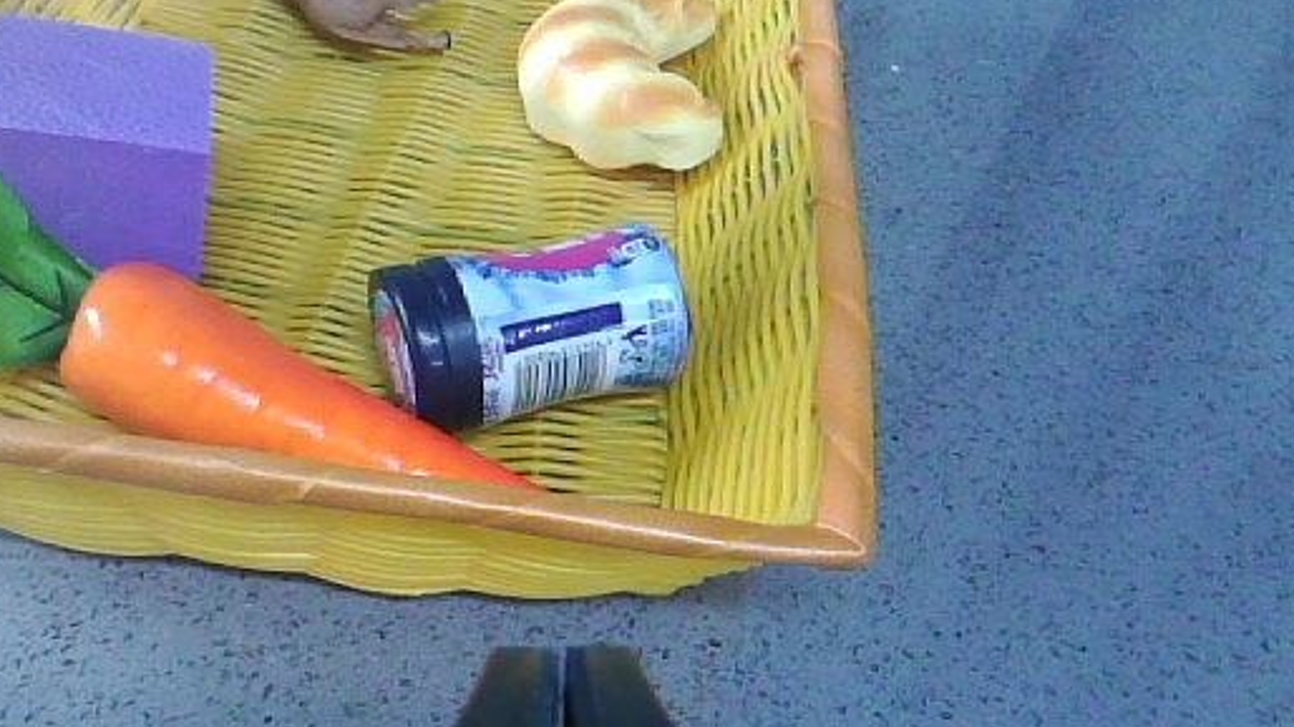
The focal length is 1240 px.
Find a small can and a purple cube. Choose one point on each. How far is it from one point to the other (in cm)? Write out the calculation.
Small can: pixel (492, 338), depth ≈ 32.1 cm
Purple cube: pixel (94, 119), depth ≈ 32.8 cm
Gap in the image plane ≈ 12.0 cm
Depth gap = 32.8 − 32.1 = 0.7 cm
Distance = √(gap in the image plane² + depth gap²) = √(12.0² + 0.7²) = 12.0 cm
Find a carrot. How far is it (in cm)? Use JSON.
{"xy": [159, 358], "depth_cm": 30.8}
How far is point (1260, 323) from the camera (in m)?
0.45
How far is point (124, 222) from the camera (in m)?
0.34
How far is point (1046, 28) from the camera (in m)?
0.58
